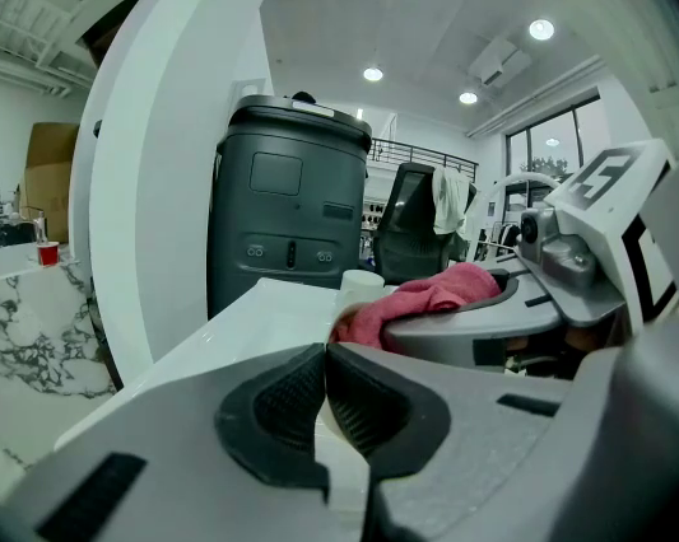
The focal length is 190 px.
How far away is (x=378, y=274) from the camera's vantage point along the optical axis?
99.5 cm

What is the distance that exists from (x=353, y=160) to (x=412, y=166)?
0.319m

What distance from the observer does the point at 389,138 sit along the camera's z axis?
5.401 m

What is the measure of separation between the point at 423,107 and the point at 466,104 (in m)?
1.405

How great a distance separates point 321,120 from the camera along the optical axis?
0.492m

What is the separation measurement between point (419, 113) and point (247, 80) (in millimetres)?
5847

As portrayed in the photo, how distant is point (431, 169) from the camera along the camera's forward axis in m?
0.771

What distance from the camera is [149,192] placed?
24.9 centimetres

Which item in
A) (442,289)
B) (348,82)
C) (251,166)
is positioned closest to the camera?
(442,289)

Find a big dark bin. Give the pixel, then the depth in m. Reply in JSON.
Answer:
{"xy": [291, 211], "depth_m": 0.579}

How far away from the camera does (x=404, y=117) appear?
4.918 metres

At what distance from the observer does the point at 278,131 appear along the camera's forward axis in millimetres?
494

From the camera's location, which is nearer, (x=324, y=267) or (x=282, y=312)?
(x=282, y=312)

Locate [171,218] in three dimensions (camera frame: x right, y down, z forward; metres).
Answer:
(-0.374, -0.111, 0.326)

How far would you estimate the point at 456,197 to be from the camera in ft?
2.484

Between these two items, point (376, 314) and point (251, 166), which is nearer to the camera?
point (376, 314)

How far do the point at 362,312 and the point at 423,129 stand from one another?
7.364m

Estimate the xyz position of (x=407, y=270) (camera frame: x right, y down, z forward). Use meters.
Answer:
(0.363, 0.000, 1.017)
